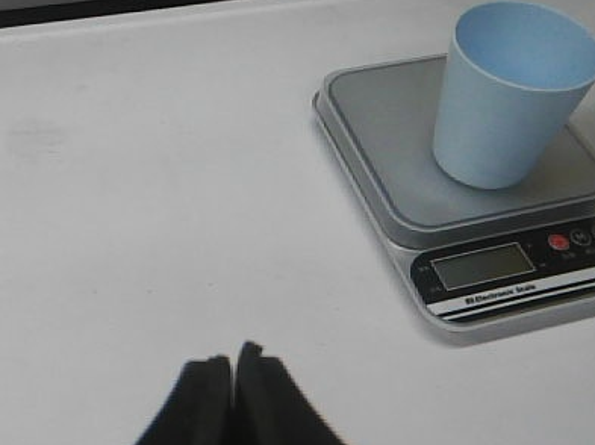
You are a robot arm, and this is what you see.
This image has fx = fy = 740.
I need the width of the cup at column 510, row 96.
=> I'd estimate 2.8 in.
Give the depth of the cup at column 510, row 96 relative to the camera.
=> 14.4 in.
